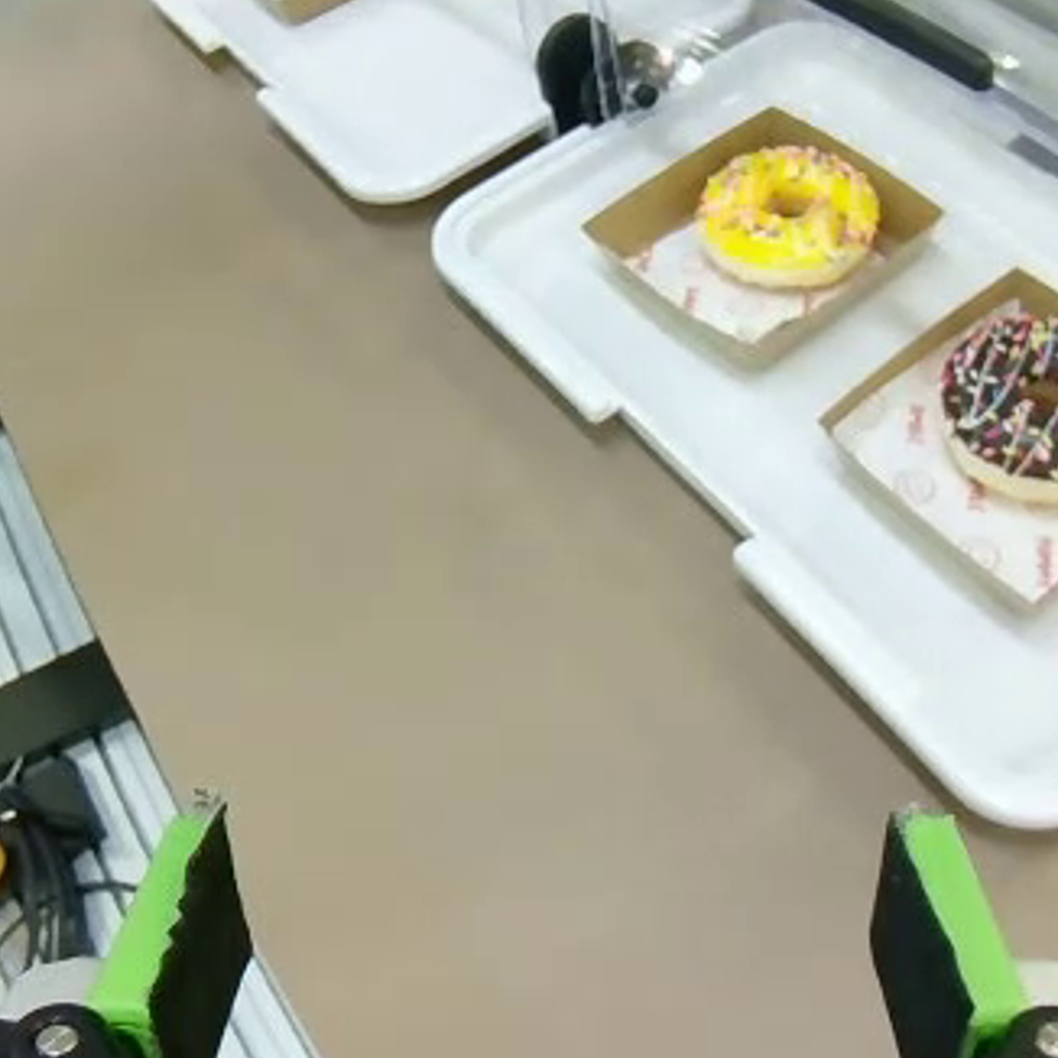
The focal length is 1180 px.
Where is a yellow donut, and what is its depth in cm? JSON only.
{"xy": [793, 215], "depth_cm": 59.2}
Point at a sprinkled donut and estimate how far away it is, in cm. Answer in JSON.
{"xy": [1036, 394], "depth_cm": 48.0}
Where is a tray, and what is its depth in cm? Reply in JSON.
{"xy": [1036, 709], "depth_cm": 43.8}
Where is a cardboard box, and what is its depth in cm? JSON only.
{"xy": [1023, 546], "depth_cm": 47.7}
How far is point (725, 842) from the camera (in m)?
0.445
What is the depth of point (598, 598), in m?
0.519
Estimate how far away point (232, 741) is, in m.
0.517
